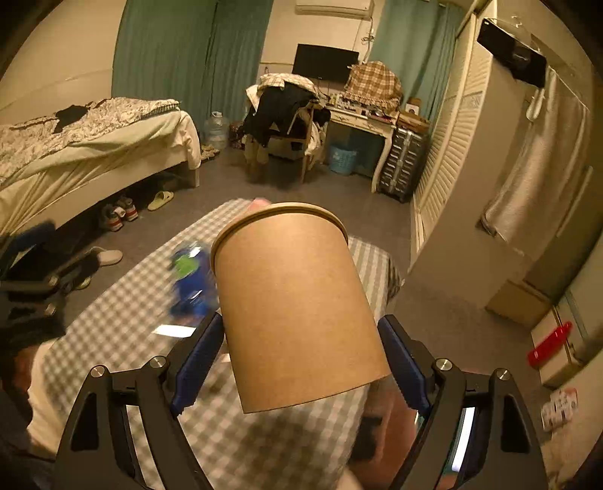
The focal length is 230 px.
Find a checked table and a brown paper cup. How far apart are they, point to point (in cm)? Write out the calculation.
Checked table: pixel (241, 445), depth ≈ 16.6 cm
Brown paper cup: pixel (294, 305), depth ≈ 8.8 cm
Gap across the image ≈ 18.0 cm
Depth gap = 16.6 - 8.8 = 7.8 cm
Distance = √(gap across the image² + depth gap²) = √(18.0² + 7.8²) = 19.6 cm
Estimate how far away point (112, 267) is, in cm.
87.4
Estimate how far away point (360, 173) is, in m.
2.472
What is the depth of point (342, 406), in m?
0.217
